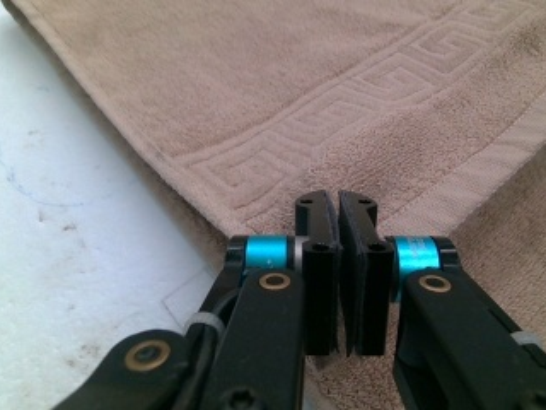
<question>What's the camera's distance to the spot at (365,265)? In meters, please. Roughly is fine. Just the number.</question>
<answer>0.08</answer>
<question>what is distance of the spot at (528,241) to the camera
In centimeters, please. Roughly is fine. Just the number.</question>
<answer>14</answer>
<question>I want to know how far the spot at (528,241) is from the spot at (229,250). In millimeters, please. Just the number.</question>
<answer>123</answer>
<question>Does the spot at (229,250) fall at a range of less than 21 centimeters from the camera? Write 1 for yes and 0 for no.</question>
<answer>1</answer>
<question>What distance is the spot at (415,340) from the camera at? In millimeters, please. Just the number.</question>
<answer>67</answer>
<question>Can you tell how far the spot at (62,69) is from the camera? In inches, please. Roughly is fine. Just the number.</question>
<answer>9</answer>
